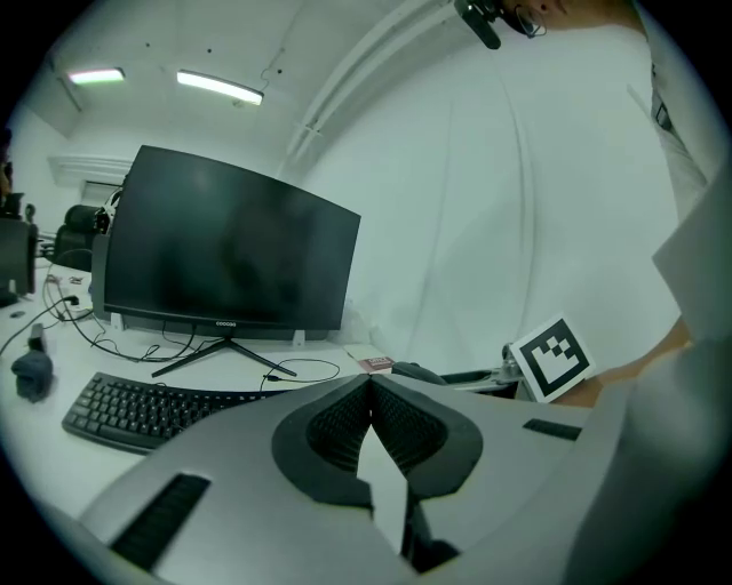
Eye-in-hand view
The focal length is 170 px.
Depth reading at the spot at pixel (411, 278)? 63.9 cm
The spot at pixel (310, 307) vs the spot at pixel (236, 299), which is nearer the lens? the spot at pixel (236, 299)
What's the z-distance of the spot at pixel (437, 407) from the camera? 6.6 cm
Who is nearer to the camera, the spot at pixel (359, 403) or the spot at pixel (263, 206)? the spot at pixel (359, 403)
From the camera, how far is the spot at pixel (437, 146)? 60.8 cm
